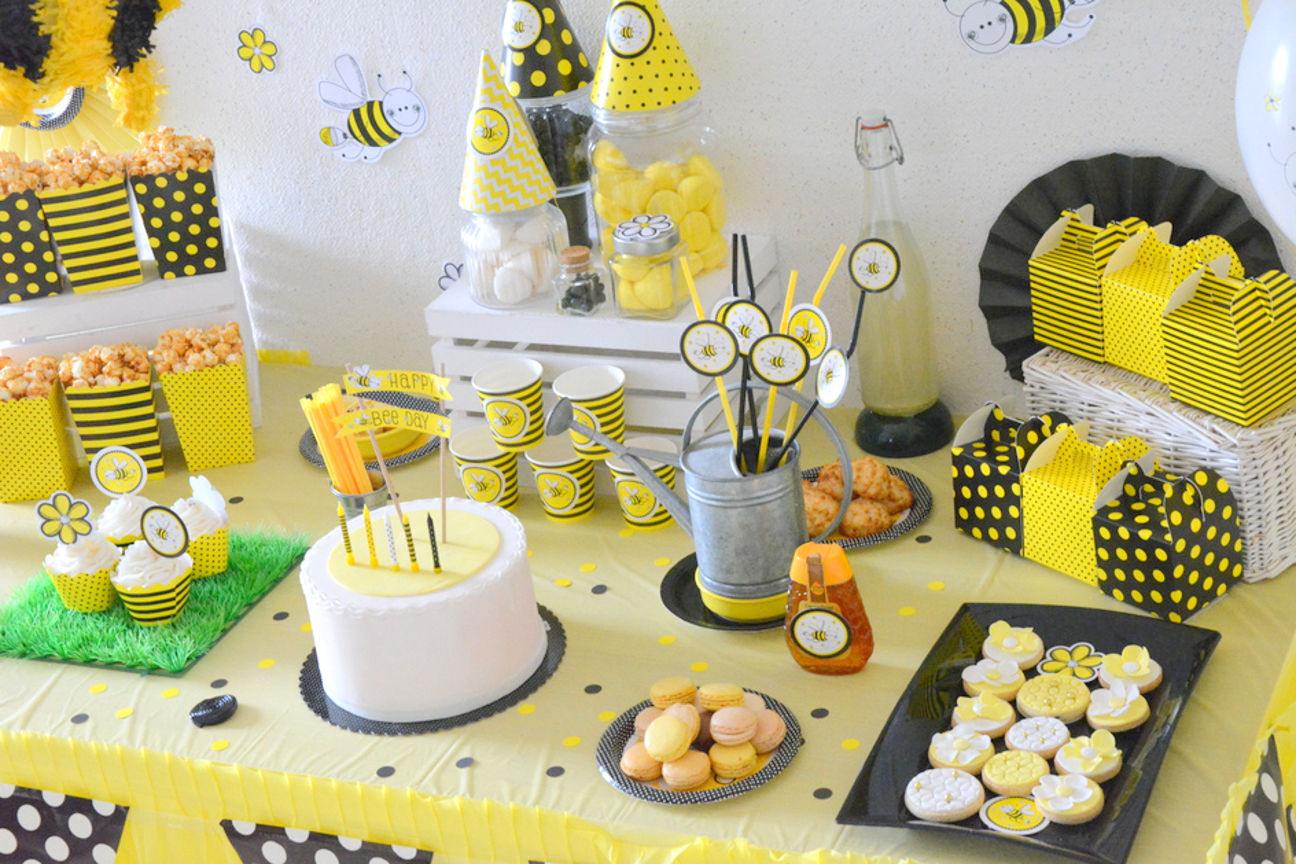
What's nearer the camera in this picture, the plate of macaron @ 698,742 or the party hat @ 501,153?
plate of macaron

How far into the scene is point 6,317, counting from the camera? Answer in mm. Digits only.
2460

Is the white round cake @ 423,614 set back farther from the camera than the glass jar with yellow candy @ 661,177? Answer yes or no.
no

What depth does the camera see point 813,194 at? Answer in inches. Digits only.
93.3

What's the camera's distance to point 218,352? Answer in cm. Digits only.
246.0

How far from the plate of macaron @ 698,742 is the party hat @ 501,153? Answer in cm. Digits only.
70.3

